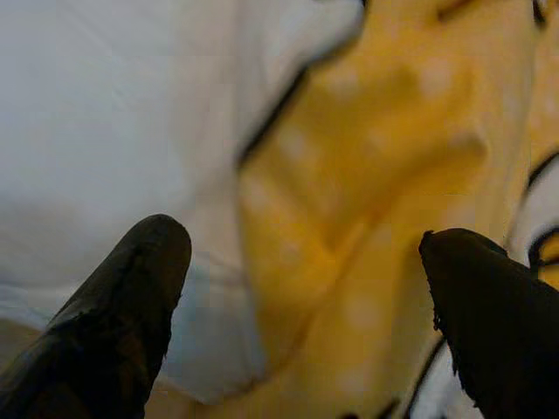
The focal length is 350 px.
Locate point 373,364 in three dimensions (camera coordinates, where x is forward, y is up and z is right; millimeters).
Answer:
(112, -50, 30)

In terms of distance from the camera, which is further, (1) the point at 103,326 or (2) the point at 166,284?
(2) the point at 166,284

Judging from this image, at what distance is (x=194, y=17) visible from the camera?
17.6 centimetres

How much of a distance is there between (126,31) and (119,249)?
0.131 meters

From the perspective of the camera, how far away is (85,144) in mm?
154

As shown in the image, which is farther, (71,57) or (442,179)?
(71,57)

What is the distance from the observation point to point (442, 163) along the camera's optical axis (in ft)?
0.354

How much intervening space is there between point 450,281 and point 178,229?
0.236 feet

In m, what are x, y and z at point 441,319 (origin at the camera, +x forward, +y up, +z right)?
(0.094, -0.030, 0.044)

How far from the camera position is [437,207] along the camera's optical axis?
4.25 inches

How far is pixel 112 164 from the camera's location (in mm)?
156

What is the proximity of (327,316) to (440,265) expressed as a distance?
0.046 metres

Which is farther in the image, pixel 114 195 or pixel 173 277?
pixel 114 195

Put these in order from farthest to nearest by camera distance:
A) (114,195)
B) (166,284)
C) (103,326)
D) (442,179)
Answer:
(114,195)
(442,179)
(166,284)
(103,326)

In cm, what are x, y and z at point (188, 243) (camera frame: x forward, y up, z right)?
(10.3, -1.0, -2.6)

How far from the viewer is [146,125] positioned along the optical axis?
0.160m

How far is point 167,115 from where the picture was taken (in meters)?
0.163

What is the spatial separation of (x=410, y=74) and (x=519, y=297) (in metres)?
0.070

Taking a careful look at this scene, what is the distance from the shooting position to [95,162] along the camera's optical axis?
15.4 cm

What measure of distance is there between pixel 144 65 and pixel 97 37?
0.077 feet

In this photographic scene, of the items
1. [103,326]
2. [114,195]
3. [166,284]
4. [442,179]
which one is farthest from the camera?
[114,195]

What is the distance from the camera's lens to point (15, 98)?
0.149 m

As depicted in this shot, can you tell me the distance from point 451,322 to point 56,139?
16.3cm
